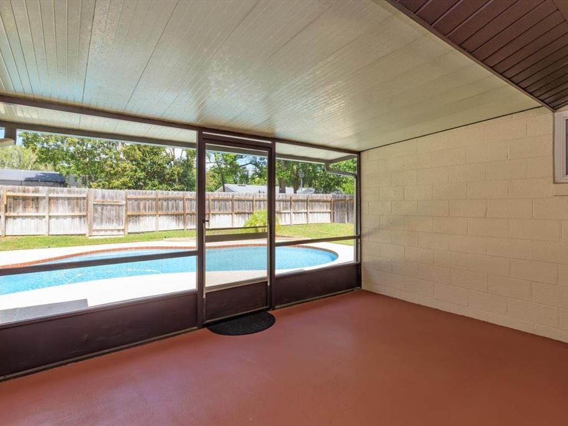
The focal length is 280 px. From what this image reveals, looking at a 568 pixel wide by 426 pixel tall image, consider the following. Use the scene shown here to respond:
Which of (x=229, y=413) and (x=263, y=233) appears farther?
(x=263, y=233)

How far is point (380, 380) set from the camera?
224cm

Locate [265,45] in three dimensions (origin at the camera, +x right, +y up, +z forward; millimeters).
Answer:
(-111, 1048, 1755)

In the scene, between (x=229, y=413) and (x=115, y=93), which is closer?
(x=229, y=413)

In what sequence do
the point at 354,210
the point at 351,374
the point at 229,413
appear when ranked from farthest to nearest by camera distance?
the point at 354,210 → the point at 351,374 → the point at 229,413

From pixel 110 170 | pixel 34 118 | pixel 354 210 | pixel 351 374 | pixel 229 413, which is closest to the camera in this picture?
pixel 229 413

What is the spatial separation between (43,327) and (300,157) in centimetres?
380

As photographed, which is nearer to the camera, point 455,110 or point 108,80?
point 108,80

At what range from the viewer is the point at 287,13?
147 cm

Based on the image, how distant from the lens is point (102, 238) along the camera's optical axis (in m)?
3.34

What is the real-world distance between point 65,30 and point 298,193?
11.6 feet

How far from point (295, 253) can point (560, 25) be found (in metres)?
3.70

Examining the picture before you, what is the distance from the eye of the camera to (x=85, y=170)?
3.24 meters

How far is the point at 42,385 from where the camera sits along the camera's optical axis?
2.25m

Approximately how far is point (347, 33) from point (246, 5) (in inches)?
24.2

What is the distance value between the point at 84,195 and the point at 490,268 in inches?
189

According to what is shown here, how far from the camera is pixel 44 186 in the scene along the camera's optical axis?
9.89ft

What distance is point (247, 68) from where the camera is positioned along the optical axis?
6.69ft

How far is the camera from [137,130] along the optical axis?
3306mm

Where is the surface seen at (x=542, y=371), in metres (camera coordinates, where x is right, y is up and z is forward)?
(2.19, -1.34, 2.34)

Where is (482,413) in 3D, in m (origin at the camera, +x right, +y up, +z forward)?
(1.33, -1.34, 1.86)

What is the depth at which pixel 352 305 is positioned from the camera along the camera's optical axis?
4091 millimetres

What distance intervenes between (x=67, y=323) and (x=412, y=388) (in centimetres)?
300
